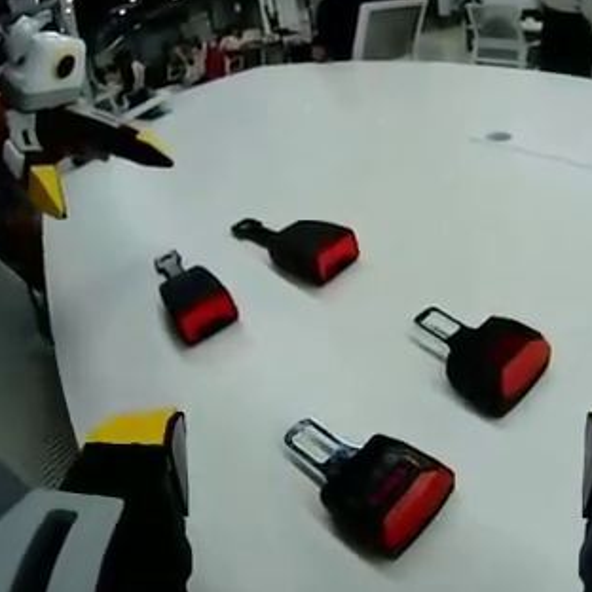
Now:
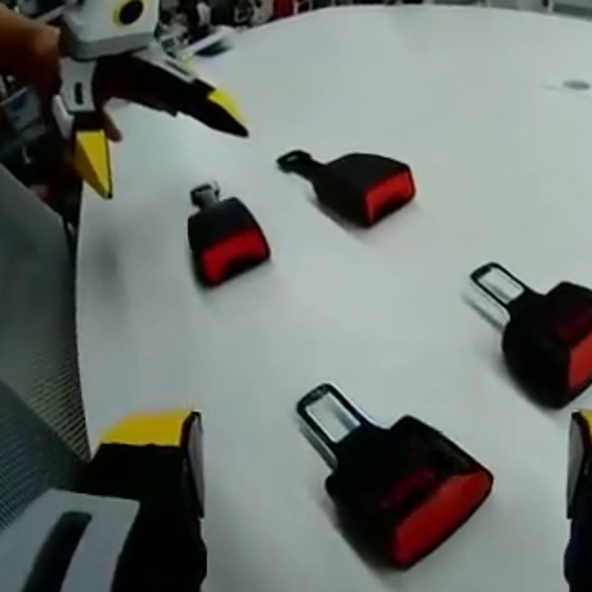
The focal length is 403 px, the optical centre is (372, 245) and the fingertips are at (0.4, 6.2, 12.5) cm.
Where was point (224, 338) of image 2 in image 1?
[209, 391]
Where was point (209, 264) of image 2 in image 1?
[185, 326]
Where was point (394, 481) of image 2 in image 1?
[376, 484]
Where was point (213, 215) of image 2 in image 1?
[181, 282]
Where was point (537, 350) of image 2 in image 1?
[476, 372]
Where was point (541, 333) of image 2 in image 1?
[477, 359]
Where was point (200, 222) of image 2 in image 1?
[170, 290]
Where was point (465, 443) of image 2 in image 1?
[426, 451]
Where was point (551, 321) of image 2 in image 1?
[484, 349]
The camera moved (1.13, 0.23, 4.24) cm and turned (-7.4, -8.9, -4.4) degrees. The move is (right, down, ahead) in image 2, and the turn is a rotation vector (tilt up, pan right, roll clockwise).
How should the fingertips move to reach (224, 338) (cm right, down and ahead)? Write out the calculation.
Same point in image 1: (209, 391)
Lens distortion: too large to triangulate
Depth by eye ≈ 22.2 cm
Right of the camera ≈ -8.7 cm
Down from the camera ≈ 5.5 cm
From the fingertips = (right, down, depth) - fingertips = (-8.7, 5.5, 22.2) - (0.4, 6.2, 12.5) = (-9.1, -0.7, 9.7) cm
Between the fingers? no
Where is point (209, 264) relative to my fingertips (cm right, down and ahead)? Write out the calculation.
Same point in image 1: (185, 326)
Lens distortion: too large to triangulate
Depth by eye ≈ 24.7 cm
Right of the camera ≈ -10.6 cm
Down from the camera ≈ 1.3 cm
From the fingertips = (right, down, depth) - fingertips = (-10.6, 1.3, 24.7) - (0.4, 6.2, 12.5) = (-11.0, -4.9, 12.2) cm
Between the fingers? no
